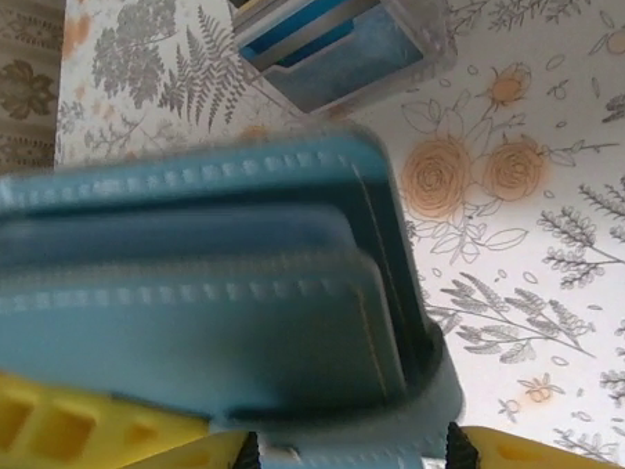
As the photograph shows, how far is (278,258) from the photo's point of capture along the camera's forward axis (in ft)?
0.221

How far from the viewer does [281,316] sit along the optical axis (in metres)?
0.070

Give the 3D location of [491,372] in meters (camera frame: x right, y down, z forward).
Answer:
(0.082, 0.063, 0.241)

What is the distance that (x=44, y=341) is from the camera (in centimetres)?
8.2

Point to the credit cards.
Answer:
(309, 6)

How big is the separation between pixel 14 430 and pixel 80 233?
0.184 feet

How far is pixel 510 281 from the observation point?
23.7 centimetres

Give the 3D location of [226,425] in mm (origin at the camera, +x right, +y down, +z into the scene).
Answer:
(-16, 36, 102)

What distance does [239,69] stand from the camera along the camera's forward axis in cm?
38.5

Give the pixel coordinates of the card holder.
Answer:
(177,317)

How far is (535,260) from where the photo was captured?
9.01 inches

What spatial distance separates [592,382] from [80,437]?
0.621ft

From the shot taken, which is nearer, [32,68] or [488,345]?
[488,345]

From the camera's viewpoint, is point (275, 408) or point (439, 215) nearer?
point (275, 408)

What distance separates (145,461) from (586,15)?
23.2cm

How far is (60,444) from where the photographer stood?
4.22 inches

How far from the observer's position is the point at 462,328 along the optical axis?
9.95 inches

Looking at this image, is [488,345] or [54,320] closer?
[54,320]

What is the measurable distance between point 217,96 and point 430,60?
0.620 feet

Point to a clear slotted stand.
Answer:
(419, 20)
